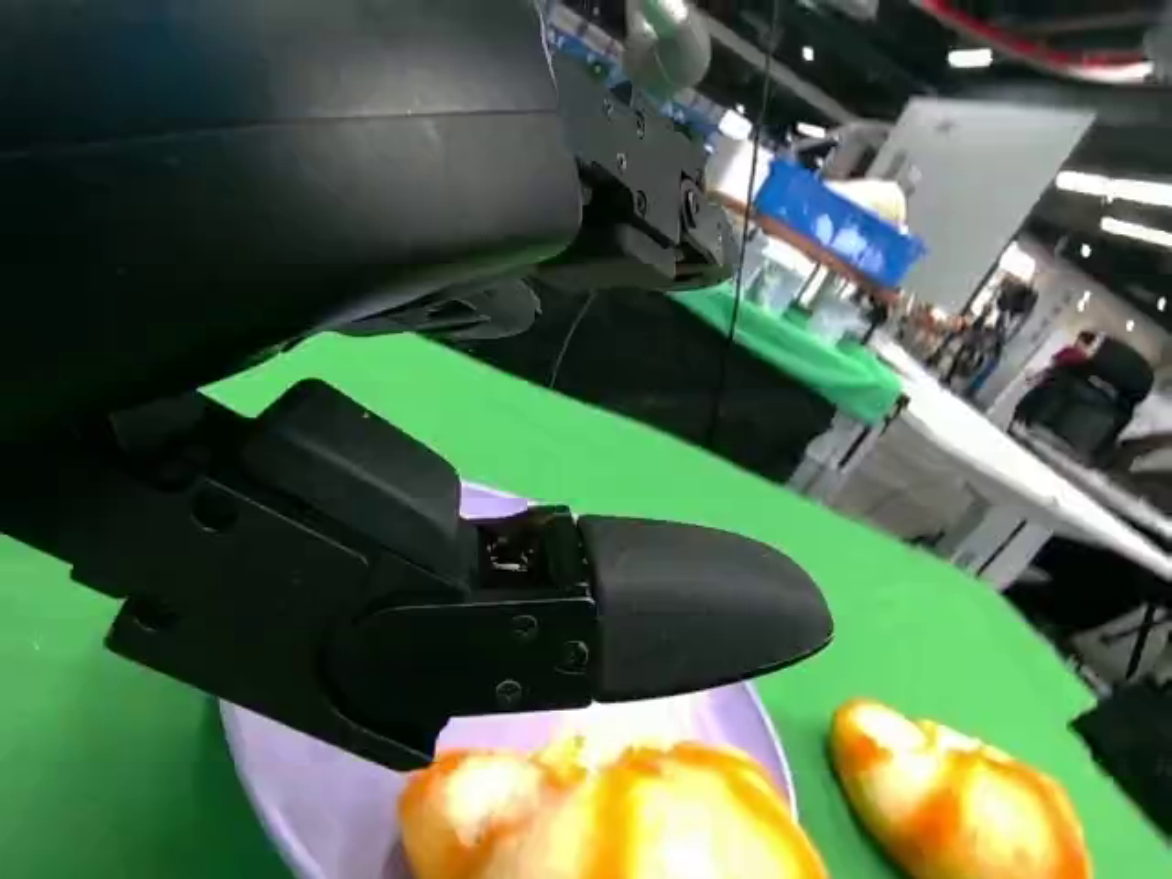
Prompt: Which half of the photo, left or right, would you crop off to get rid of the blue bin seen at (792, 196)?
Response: right

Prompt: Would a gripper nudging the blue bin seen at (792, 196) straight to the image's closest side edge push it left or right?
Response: right

